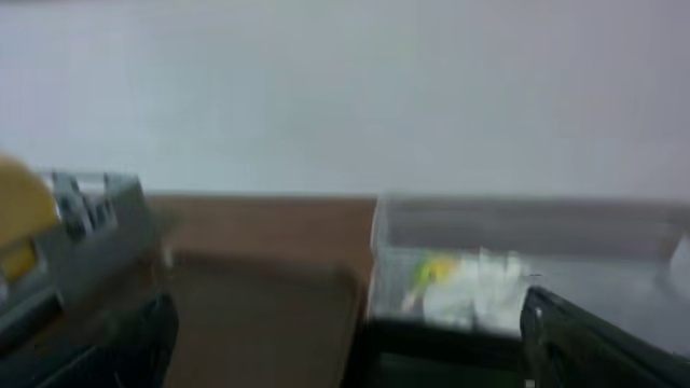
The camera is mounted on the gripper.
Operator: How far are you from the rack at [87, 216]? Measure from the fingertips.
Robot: about 17.5 in
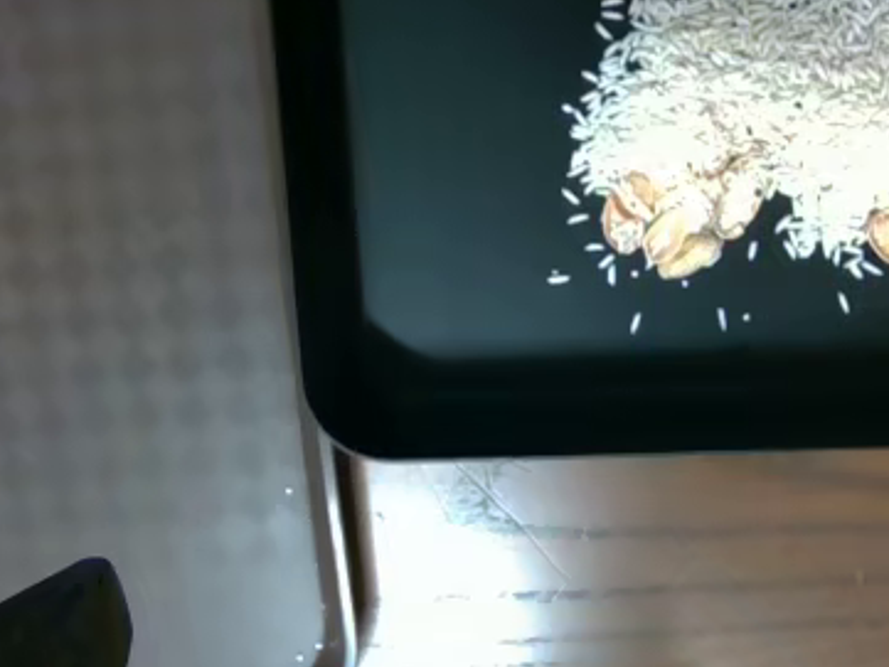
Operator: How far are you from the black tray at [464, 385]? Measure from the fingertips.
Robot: about 7.0 in
